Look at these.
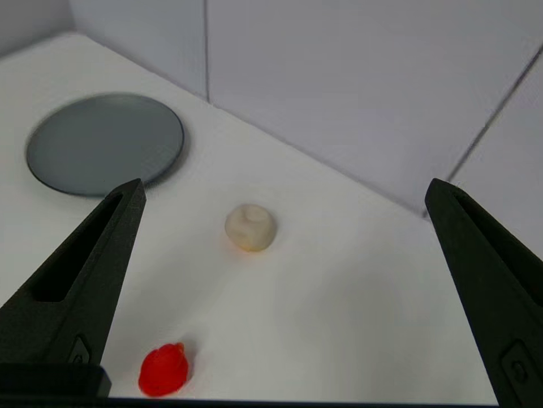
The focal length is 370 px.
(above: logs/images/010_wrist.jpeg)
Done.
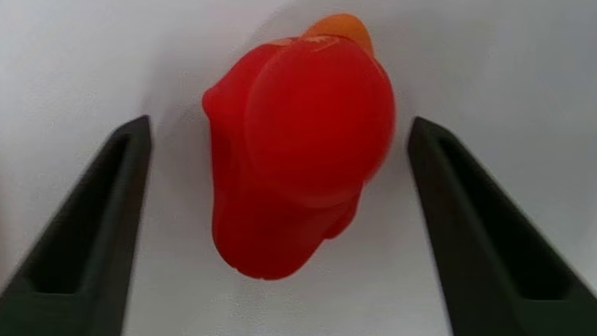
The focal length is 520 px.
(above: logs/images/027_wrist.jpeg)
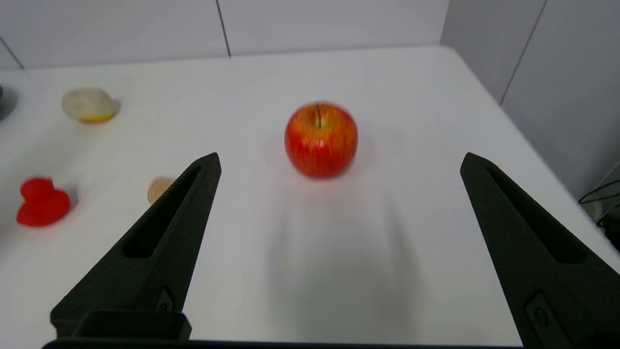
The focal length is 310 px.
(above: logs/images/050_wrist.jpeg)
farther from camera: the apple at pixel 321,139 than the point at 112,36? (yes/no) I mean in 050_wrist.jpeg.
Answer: No
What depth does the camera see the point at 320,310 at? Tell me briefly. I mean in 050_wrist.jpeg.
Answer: It's about 24.9 cm away.
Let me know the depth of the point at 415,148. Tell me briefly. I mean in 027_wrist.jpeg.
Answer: 13.6 cm, roughly.
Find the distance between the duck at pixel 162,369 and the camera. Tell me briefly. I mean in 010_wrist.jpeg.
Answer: About 33.2 cm from the camera.
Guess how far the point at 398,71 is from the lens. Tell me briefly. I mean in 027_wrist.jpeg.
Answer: That's 14.6 cm.
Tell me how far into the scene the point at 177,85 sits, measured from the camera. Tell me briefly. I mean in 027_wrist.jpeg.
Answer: Approximately 13.9 cm.
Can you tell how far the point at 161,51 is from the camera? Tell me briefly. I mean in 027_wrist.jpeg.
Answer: The point at 161,51 sits about 13.8 cm away.
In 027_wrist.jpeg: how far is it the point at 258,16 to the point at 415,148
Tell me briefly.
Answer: 5.4 cm
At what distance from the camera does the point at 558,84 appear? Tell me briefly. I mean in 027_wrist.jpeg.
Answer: Roughly 15.1 cm from the viewpoint.
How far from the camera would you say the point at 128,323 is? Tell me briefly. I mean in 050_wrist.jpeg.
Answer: Its depth is about 6.0 cm.
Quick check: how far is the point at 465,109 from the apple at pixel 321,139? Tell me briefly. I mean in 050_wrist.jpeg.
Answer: Roughly 25.7 cm in a straight line.
